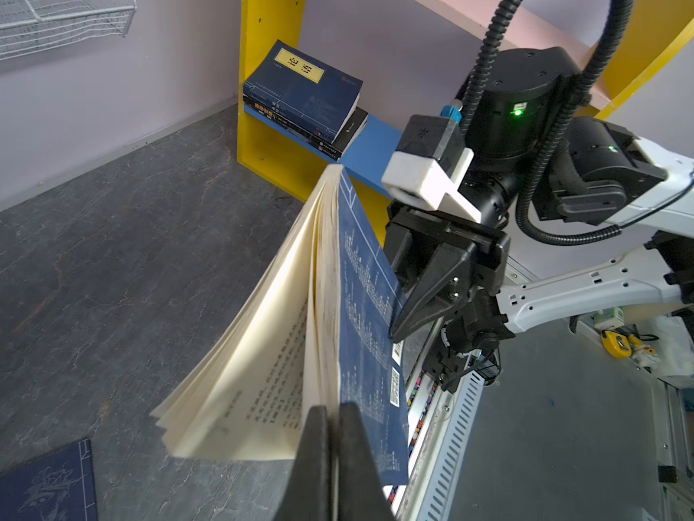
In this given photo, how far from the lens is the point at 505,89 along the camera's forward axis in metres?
0.203

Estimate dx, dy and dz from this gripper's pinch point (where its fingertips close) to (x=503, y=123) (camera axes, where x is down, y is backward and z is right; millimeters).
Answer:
(-142, -123, 119)

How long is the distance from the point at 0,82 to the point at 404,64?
68.9 centimetres

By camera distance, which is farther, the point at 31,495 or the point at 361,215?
the point at 31,495

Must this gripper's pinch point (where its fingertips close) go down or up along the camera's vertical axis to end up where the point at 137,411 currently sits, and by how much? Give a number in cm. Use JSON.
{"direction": "down", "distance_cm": 14.5}

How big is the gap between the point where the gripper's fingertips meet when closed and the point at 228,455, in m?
0.039

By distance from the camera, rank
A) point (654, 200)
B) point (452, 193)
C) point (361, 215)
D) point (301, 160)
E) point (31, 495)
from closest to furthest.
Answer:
point (361, 215), point (452, 193), point (654, 200), point (31, 495), point (301, 160)

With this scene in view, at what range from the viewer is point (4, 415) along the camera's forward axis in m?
0.340

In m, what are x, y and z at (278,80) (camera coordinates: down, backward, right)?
(-0.309, -0.525, -0.126)

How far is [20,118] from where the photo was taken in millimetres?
429

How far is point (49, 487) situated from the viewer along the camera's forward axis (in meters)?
0.321

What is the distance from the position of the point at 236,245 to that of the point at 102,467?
1.163 feet

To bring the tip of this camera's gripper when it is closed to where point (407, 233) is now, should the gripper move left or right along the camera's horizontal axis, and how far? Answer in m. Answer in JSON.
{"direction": "right", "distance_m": 0.055}

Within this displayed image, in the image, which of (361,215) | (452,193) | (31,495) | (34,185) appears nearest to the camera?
(361,215)

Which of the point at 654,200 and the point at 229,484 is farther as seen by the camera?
the point at 229,484

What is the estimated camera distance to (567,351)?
70.6cm

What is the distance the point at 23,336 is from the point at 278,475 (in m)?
0.403

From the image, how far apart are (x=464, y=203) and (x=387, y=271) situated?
0.069 m

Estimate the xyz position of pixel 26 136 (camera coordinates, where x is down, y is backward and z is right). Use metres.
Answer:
(-0.192, -0.447, -0.533)

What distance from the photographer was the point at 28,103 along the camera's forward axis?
16.86 inches

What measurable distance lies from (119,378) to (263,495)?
254mm

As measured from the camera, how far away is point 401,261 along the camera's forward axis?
0.236 meters

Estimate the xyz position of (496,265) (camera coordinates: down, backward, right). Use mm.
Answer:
(3, -232, 113)

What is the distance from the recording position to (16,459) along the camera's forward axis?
1.075 feet

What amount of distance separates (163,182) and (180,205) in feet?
0.215

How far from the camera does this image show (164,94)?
0.610 metres

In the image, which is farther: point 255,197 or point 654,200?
point 255,197
